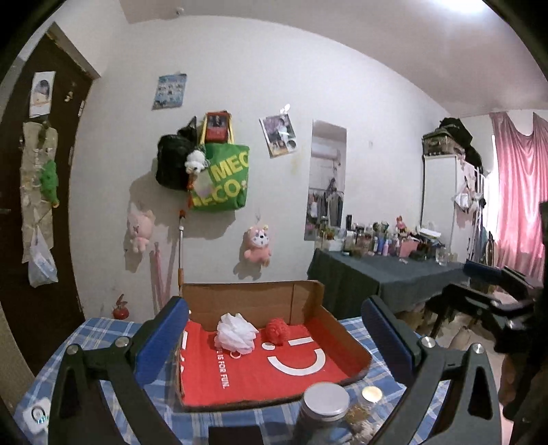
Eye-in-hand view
**Question:** Do you think the cluttered dark table at [394, 270] or the red spiky soft ball at [277, 330] is closer to the camera? Use a full sentence.
**Answer:** In the depth comparison of the cluttered dark table at [394, 270] and the red spiky soft ball at [277, 330], the closer one is the red spiky soft ball.

**Question:** Pixel [285, 402] and the cardboard box at [253, 301]: which of them is farther from the lens? Use a full sentence.
**Answer:** Checking pixel [285, 402] against the cardboard box at [253, 301], the farther from the camera turns out to be the cardboard box at [253, 301].

**Question:** Estimate depth: pixel [296, 178]. Use a full sentence.
**Answer:** Pixel [296, 178] lies at roughly 137.1 cm from the camera.

**Question:** In this picture, how far from the camera is pixel [417, 311]? Use a full sentence.
**Answer:** The depth of pixel [417, 311] is 119.8 cm.

